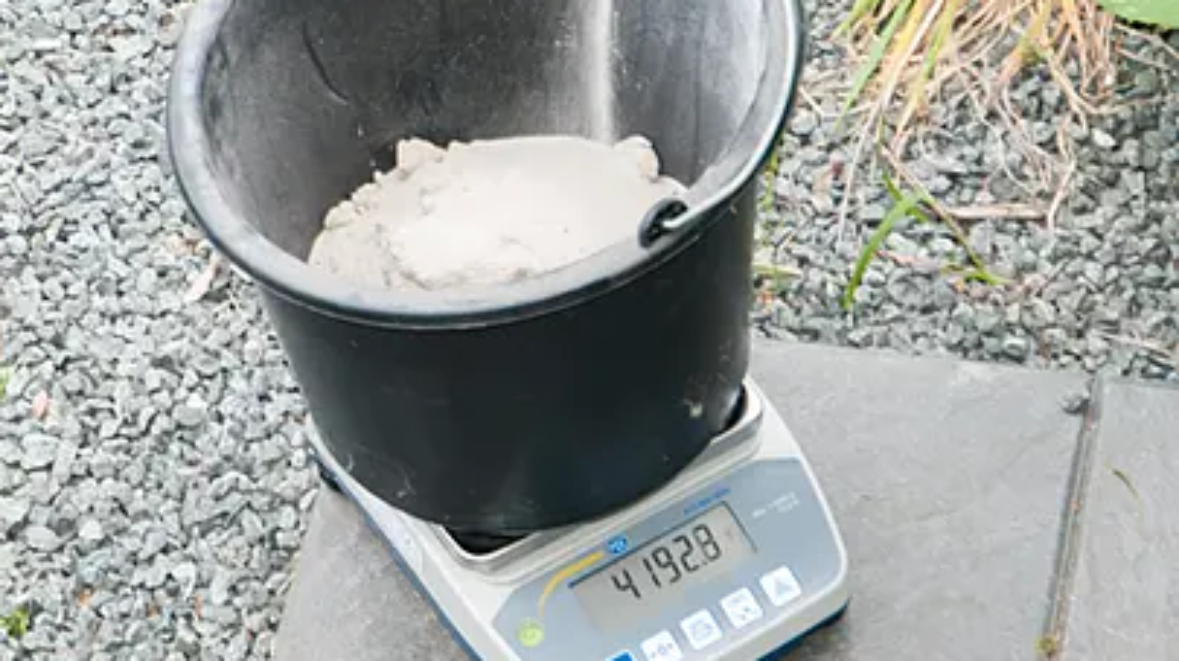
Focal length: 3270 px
**At what distance from the camera does the bucket rim at pixel [446, 301] appear?
1) 1.45m 2) 2.40m**
1

**At what distance from the camera does the digital scale at pixel [641, 586] appear?
1) 1.67m 2) 3.53m**
1

**At what distance from the camera does the surface at [161, 359] appear?
1) 1.95m 2) 1.23m**
1

**At what distance from the camera does the surface at [787, 569] appear?
1) 7.13m 2) 14.65m 3) 1.69m 4) 3.47m**
3

**At what distance from the camera does the surface at [933, 470] appear?
1) 1.81m 2) 7.83m 3) 0.87m 4) 3.76m**
1

**At what distance from the camera does the surface at [609, 318] appear?
1) 0.81m 2) 1.49m**
2

